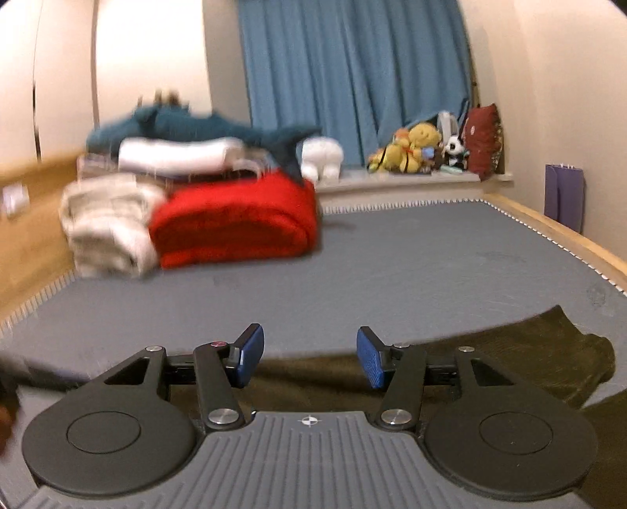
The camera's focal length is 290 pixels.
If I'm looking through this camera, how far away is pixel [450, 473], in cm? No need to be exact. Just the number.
4
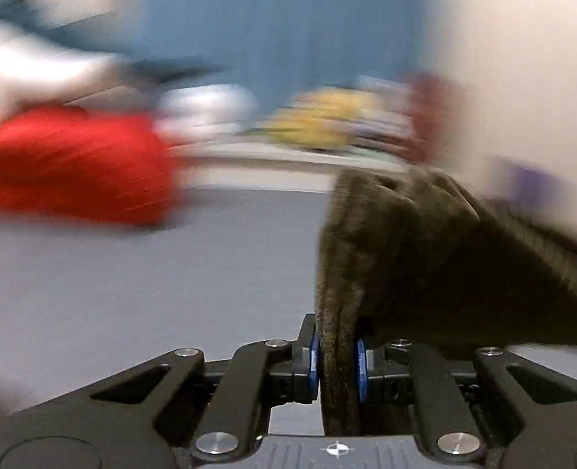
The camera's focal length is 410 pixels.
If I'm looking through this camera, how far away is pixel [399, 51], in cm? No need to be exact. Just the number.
208
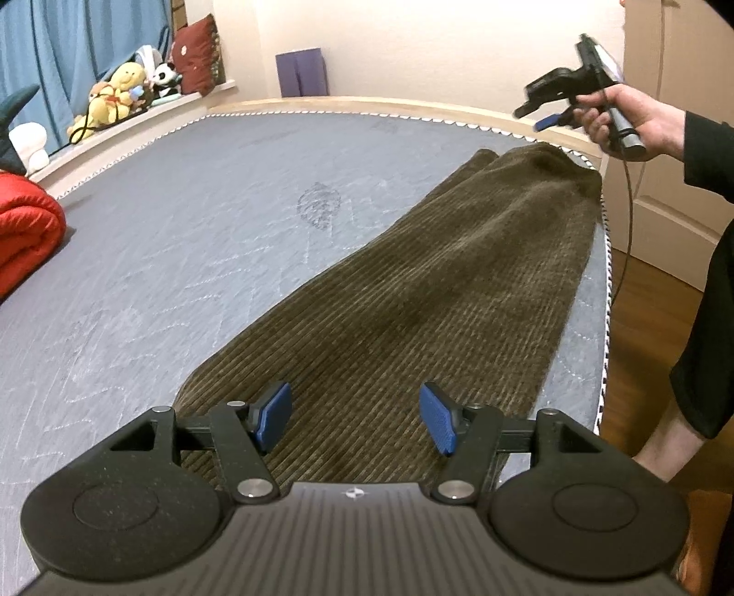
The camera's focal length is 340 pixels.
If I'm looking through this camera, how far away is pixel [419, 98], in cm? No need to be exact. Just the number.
111
